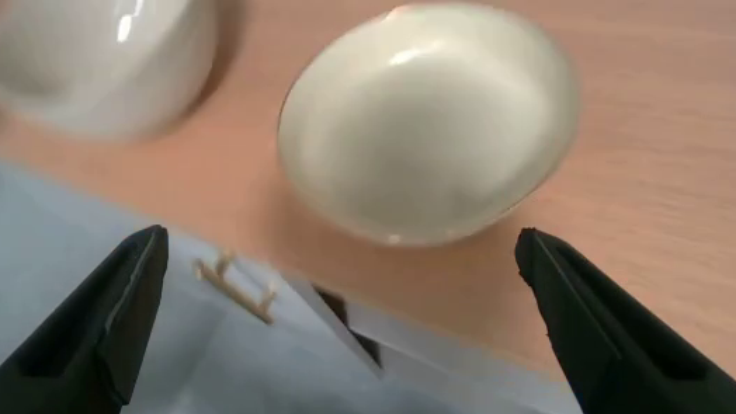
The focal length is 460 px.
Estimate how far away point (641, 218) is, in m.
0.191
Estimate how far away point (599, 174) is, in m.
0.203
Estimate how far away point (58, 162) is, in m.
0.294
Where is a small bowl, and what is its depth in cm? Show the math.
Pixel: (430, 117)
Opposite edges: (320, 214), (536, 25)
Span in pixels = sqrt((536 - 320)^2 + (214 - 25)^2) = 287 px
Actual span: about 13.6 cm
Distance from the camera = focal length * actual span / span in pixels = 460 * 13.6 / 287 = 21.8 cm
